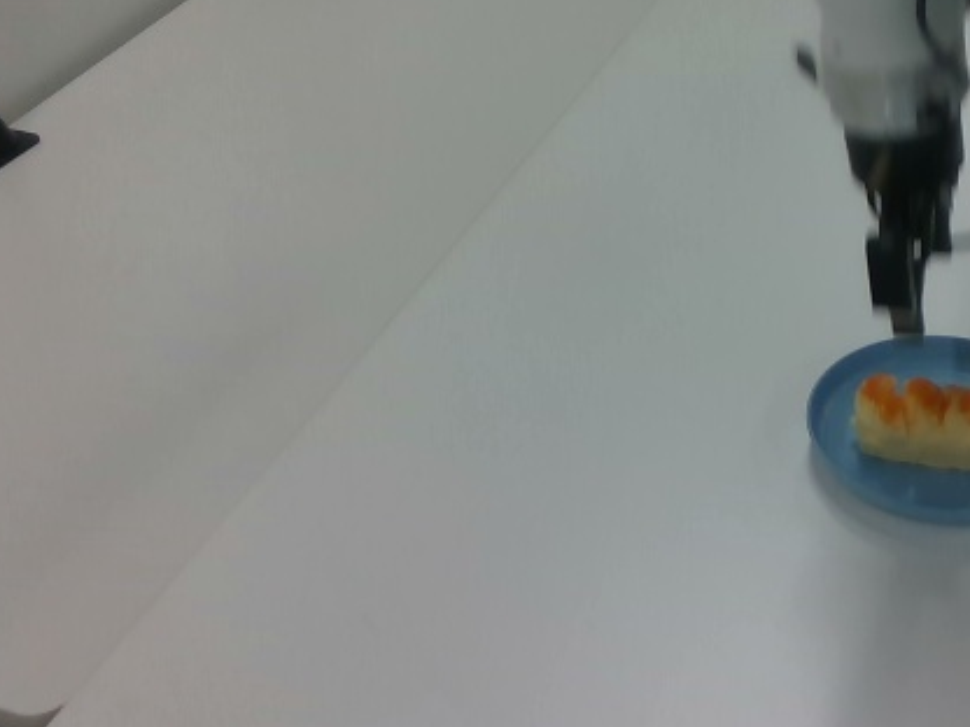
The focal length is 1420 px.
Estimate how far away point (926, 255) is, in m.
0.933
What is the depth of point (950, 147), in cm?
89.5
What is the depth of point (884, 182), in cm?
90.4
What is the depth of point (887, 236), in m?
0.909
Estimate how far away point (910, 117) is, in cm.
86.1
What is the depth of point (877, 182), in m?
0.907
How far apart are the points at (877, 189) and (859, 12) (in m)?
0.133
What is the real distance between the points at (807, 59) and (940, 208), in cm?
14.8
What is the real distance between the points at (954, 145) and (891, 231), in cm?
6.7
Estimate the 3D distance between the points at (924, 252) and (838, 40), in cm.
16.5
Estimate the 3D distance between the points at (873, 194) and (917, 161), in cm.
4.1
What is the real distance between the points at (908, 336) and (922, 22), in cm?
22.9
